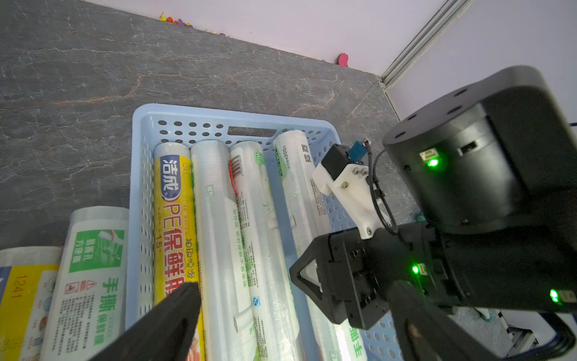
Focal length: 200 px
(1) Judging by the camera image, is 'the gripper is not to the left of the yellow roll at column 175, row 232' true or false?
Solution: true
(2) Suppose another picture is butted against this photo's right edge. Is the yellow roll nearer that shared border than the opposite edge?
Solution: no
